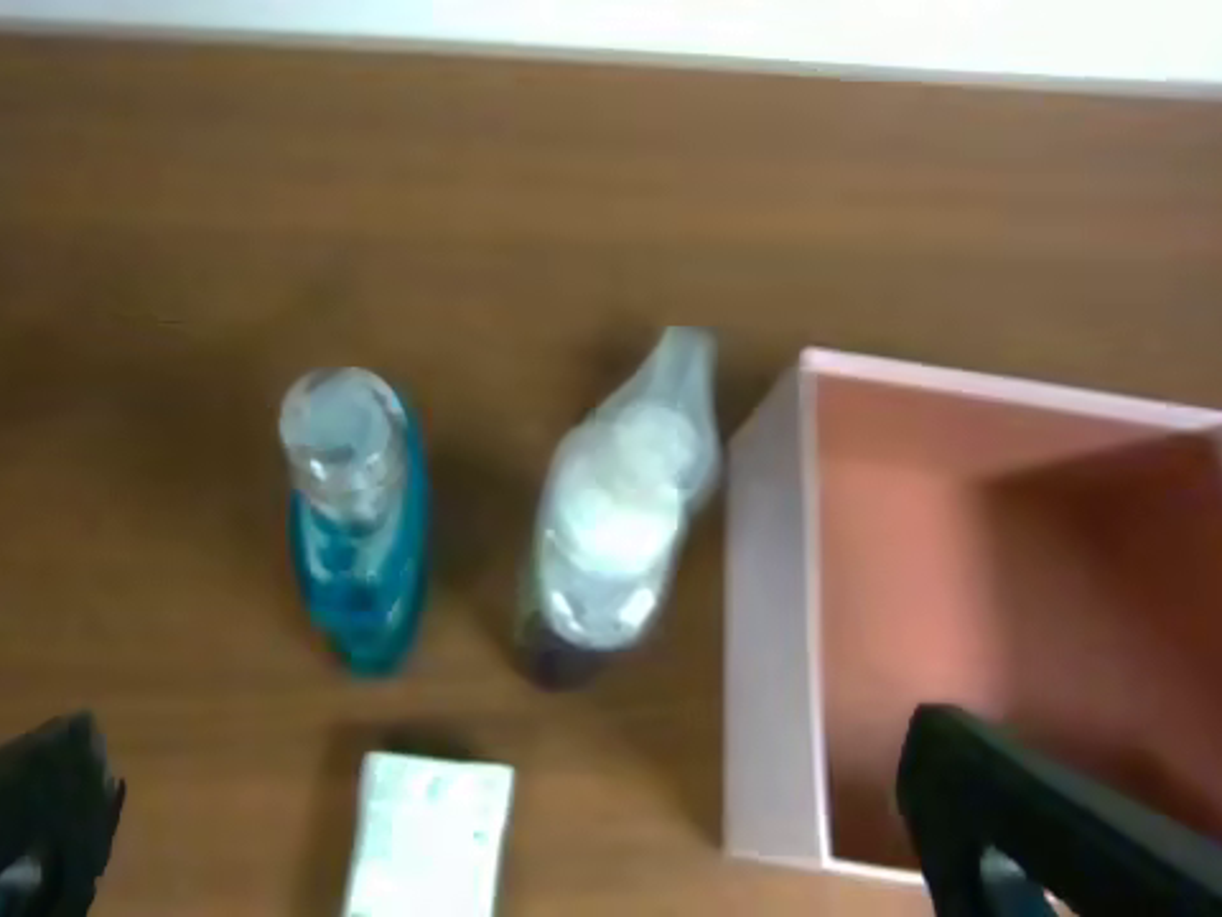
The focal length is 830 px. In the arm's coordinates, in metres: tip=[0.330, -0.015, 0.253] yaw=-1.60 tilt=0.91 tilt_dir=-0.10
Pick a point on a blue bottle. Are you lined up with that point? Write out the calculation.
Blue bottle: pixel (357, 523)
Going straight down, the gripper lands at: (456, 826)
Error right in the picture ≈ -0.034 m
Error up in the picture ≈ 0.073 m
Picture right, in the arm's axes = (cos(yaw), sin(yaw)) = (cos(-1.60), sin(-1.60)) = (-0.029, -1.000)
Picture up, in the arm's axes = (-sin(yaw), cos(yaw)) = (1.000, -0.029)
Move = error right × picture right + error up × picture up = -0.034 × (-0.029, -1.000) + 0.073 × (1.000, -0.029) = (0.074, 0.032) m
Goal = tip + move = (0.330, -0.015) + (0.074, 0.032) = (0.404, 0.017) m
Distance to move = √(0.074² + 0.032²) = 0.081 m
Lined up (within 0.02 m)? 0.081 ≥ 0.02, so no
